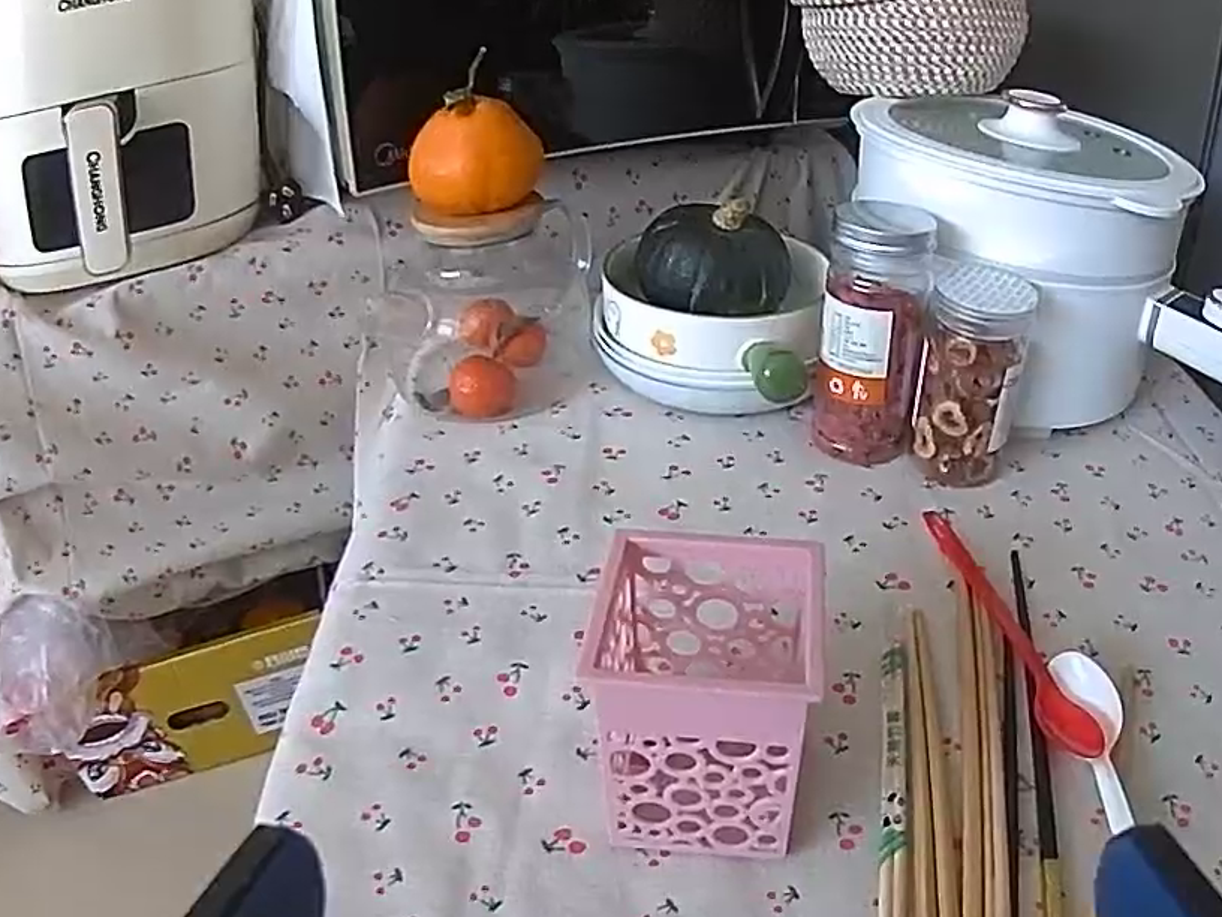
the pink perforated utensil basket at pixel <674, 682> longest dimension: 11.6 centimetres.
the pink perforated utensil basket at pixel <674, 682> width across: 7.2 centimetres.
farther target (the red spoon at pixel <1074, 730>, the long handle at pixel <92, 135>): The long handle.
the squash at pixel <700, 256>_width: 9.7 centimetres.
